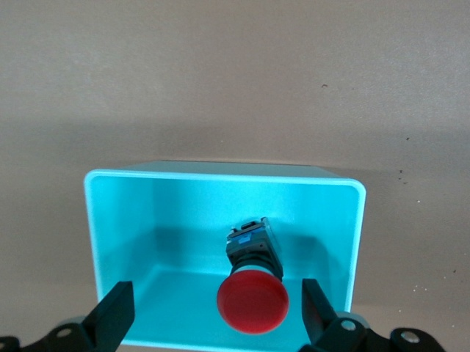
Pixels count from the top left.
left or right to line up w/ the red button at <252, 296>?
From what I can see, right.
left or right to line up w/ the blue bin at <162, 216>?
From what I can see, left.
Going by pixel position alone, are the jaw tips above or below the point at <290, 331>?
The jaw tips appear above the point at <290, 331> in the image.
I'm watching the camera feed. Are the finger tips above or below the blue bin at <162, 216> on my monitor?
In the image, the finger tips are below the blue bin at <162, 216>.
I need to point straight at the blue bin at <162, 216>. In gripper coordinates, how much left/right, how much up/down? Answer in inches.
Go 1.9 inches left and 1.1 inches up.
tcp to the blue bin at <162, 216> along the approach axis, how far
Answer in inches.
Around 2.4 inches to go.
